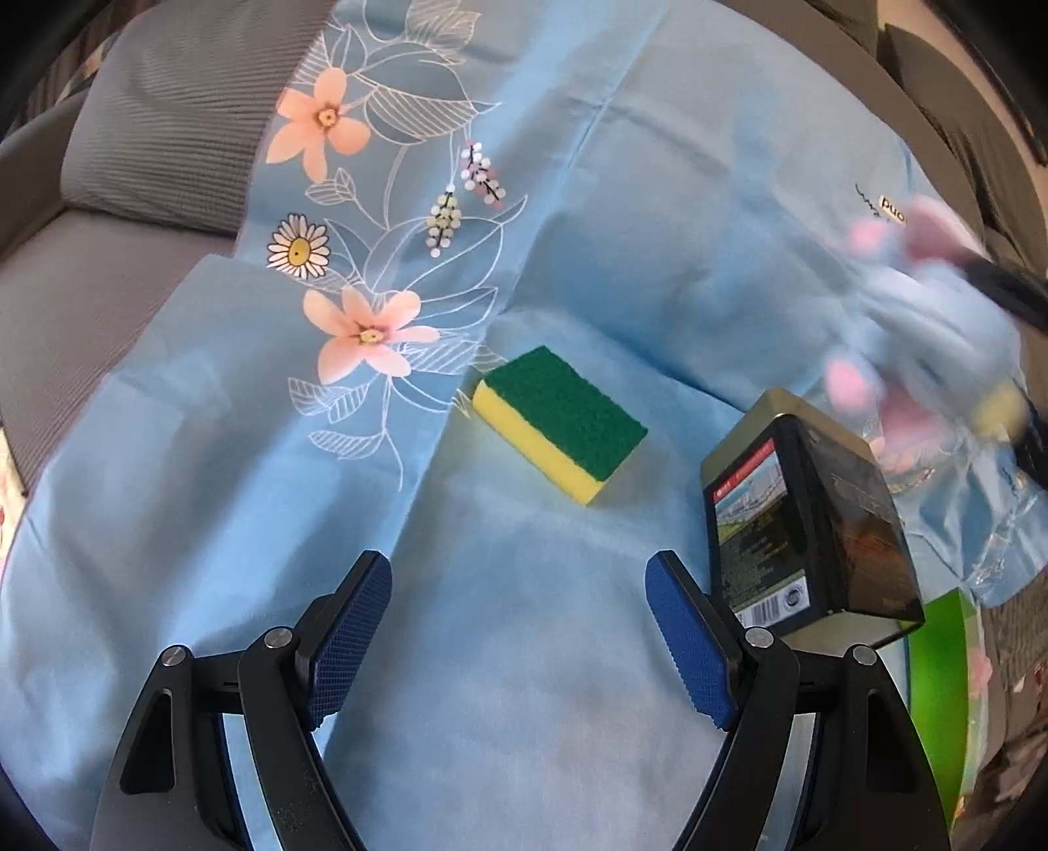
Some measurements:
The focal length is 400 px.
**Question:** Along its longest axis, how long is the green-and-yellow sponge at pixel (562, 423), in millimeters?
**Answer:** Around 88 mm long.

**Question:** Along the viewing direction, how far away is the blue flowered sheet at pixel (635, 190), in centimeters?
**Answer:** Close to 23.0 cm.

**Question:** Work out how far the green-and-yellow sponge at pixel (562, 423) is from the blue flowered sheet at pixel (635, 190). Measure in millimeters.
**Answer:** Estimated: 174 mm.

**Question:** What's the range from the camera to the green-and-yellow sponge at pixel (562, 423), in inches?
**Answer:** Depth: 8.7 in.

